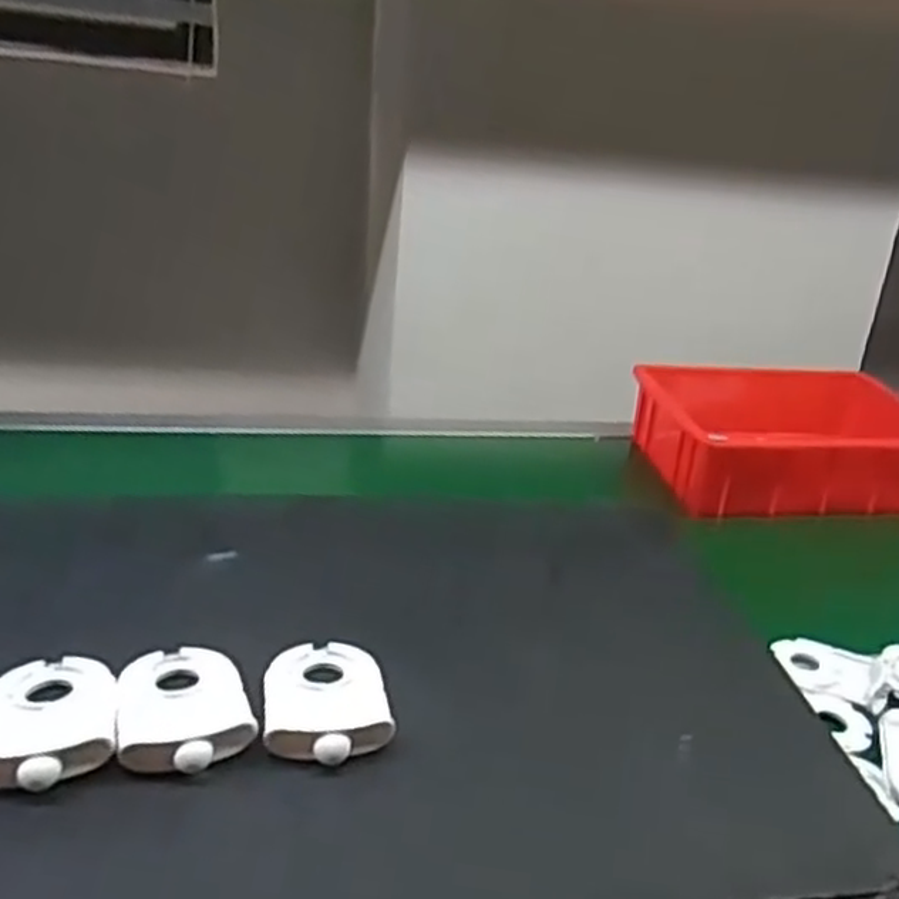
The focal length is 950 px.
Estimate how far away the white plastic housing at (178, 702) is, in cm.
45.7
